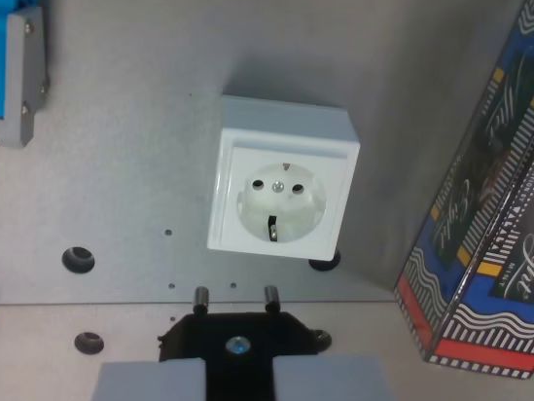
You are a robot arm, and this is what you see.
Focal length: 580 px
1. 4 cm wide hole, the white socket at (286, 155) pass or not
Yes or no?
no
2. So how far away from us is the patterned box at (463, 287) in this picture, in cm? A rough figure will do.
27 cm from the camera.
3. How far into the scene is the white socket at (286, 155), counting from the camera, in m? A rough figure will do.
Looks like 0.25 m.
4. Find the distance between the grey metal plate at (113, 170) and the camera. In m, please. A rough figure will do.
Roughly 0.31 m from the viewpoint.
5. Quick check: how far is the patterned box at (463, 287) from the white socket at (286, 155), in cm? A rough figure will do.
I'd say 10 cm.
